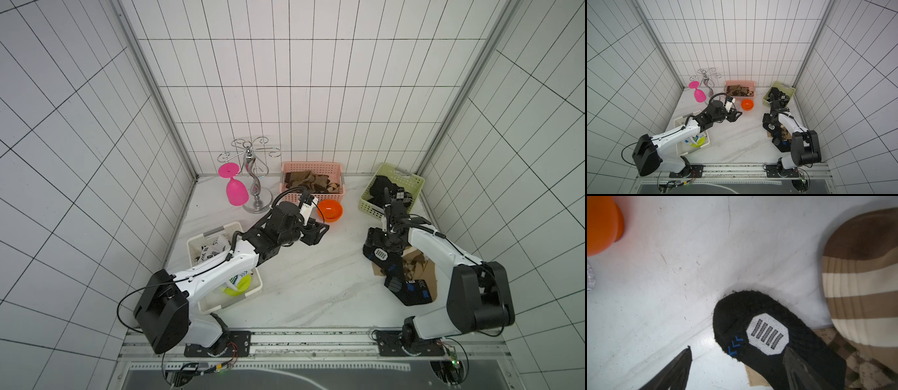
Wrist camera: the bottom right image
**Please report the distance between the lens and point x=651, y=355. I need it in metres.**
0.195

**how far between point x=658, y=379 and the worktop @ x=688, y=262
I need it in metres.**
0.124

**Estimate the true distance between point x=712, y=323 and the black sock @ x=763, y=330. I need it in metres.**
0.067

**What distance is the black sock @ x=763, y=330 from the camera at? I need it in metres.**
0.136

